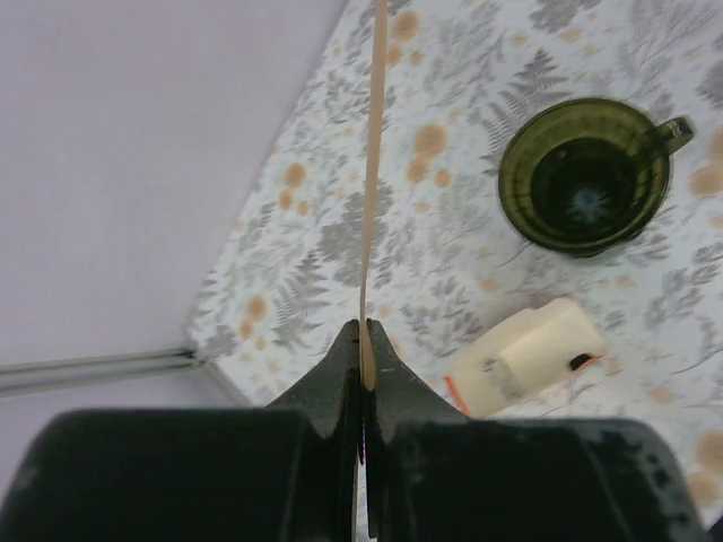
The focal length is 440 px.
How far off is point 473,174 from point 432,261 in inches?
4.66

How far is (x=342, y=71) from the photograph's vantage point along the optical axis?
25.59 inches

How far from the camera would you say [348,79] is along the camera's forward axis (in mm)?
644

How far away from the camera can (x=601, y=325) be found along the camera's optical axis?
463mm

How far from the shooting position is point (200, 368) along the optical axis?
0.796 meters

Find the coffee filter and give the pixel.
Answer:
(369, 171)

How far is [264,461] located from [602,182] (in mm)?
376

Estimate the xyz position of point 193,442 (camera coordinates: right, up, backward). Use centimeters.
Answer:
(-1.3, -1.2, -3.2)

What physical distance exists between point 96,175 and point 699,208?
66.3cm

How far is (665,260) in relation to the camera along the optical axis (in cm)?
43.8

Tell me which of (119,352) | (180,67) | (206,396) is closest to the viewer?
(180,67)

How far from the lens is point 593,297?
468 mm

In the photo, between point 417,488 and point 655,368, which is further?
point 655,368

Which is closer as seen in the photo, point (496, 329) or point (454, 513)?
point (454, 513)

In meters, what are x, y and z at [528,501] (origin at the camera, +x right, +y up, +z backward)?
(0.011, -0.015, -0.029)

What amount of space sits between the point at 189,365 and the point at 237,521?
84.6 centimetres

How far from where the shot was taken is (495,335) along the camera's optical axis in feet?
1.694

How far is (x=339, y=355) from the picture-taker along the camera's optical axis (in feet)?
0.355
